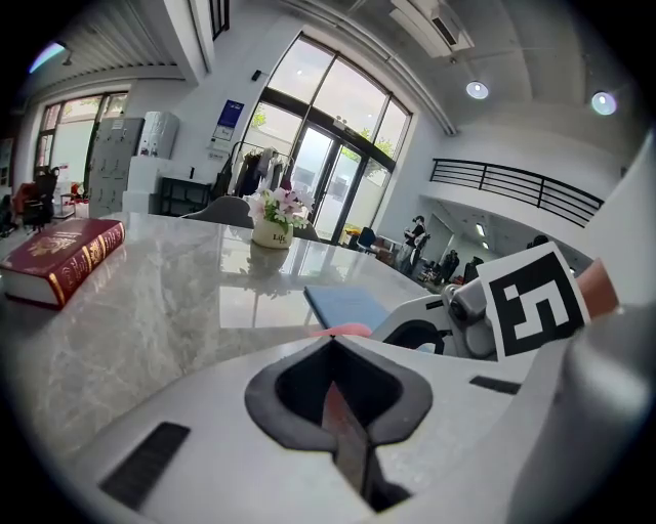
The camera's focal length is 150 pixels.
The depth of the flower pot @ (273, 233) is 43 cm.
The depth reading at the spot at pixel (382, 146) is 328 cm.
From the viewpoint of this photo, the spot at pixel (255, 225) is 44 cm away.
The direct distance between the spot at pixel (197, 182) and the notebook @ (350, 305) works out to 281 cm.
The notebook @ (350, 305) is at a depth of 28 cm.
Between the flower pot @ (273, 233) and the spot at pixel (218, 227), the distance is 21 cm.
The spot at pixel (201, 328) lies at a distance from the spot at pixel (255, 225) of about 36 cm.
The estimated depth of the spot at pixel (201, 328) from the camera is 14 cm.
